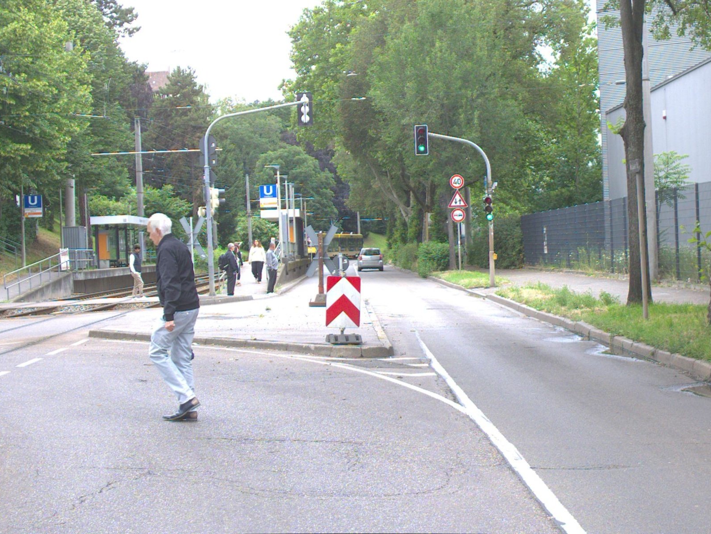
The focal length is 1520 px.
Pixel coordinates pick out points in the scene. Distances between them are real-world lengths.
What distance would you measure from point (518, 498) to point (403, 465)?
1.54m

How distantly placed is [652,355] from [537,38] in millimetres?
51956

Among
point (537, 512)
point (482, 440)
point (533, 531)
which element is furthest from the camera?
point (482, 440)

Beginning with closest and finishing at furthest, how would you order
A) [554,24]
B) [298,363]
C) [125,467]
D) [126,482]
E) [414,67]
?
1. [126,482]
2. [125,467]
3. [298,363]
4. [414,67]
5. [554,24]

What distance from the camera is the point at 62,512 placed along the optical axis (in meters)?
8.74

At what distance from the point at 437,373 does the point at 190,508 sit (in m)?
10.1

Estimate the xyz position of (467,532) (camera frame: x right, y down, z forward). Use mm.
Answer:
(604, 1425, 8240)

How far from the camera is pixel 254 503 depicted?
29.6ft

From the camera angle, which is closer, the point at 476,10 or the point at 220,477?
the point at 220,477

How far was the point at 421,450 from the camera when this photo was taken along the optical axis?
37.8ft

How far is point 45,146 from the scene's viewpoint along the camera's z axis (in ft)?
194

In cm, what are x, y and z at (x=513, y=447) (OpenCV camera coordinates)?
(123, 139, 1186)

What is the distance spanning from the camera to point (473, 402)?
15.5m

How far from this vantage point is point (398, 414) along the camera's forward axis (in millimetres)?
14044

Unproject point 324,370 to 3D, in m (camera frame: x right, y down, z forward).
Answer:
(-0.38, 1.28, 18.92)

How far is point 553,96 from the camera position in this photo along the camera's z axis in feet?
242

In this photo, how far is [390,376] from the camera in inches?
719

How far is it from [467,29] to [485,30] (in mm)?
6730

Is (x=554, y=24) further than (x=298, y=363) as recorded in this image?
Yes

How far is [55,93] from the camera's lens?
57.8m

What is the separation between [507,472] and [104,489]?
2.82 meters

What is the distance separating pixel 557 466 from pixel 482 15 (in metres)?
58.8

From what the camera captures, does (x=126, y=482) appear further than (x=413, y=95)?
No
